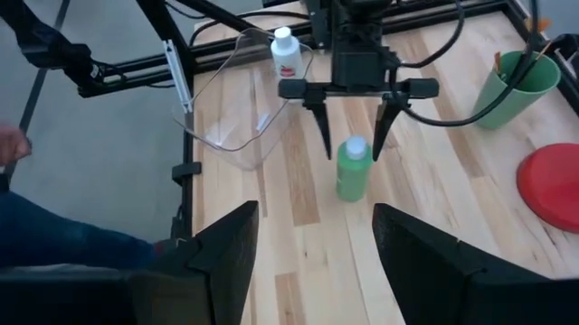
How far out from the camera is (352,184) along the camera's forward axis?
0.45 metres

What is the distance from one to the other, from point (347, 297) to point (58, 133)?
217.9 centimetres

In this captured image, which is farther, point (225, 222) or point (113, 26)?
point (113, 26)

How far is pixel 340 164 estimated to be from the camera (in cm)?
40.5

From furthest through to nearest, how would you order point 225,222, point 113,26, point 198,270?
point 113,26 → point 225,222 → point 198,270

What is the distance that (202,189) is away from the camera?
56.9 cm

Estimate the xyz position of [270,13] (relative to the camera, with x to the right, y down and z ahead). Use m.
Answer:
(-0.053, -0.390, 0.761)

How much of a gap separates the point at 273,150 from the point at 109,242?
2.927ft

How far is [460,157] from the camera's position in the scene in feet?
1.73

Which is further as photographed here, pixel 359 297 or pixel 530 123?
pixel 530 123

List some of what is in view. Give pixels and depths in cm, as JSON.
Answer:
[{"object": "green bottle", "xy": [353, 169], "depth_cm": 39.9}]

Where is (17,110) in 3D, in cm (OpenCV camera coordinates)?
(-189.2, -37.0, 202.2)

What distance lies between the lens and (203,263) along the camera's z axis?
6.2 centimetres

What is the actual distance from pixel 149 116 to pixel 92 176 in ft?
1.57

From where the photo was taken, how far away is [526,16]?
0.62m

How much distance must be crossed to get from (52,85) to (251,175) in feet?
7.61

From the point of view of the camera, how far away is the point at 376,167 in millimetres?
540

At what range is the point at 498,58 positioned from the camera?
0.43 m
